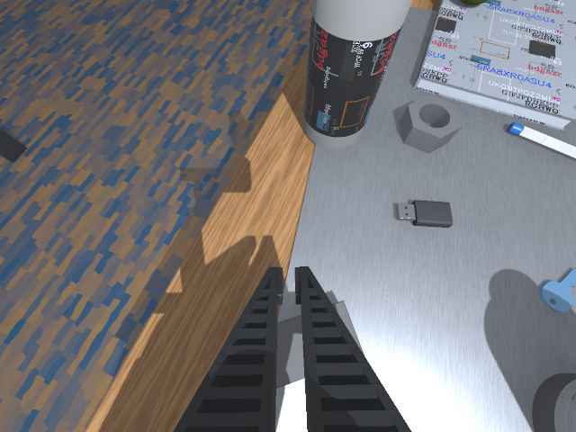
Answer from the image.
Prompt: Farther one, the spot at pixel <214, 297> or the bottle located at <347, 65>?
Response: the spot at pixel <214, 297>

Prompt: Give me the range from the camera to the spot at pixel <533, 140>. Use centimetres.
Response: ~23.4 centimetres

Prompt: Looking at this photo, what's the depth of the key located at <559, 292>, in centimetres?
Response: ~18.8 centimetres

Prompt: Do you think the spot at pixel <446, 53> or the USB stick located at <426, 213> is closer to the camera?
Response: the USB stick located at <426, 213>

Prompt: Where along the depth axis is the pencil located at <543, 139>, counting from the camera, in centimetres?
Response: ~23.1 centimetres

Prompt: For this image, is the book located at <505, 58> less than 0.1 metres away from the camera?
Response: no

